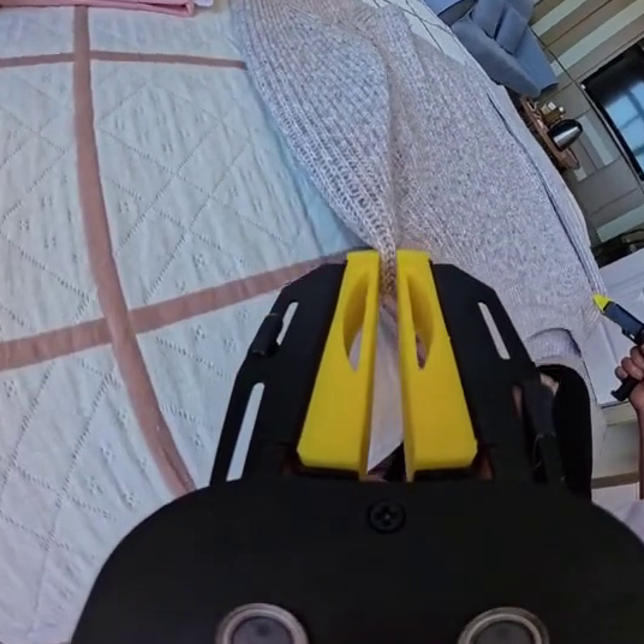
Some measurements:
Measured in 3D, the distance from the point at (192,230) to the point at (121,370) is 8.8 centimeters.
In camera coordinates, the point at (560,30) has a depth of 214.7 centimeters.
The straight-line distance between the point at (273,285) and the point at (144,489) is 13.4 centimeters.
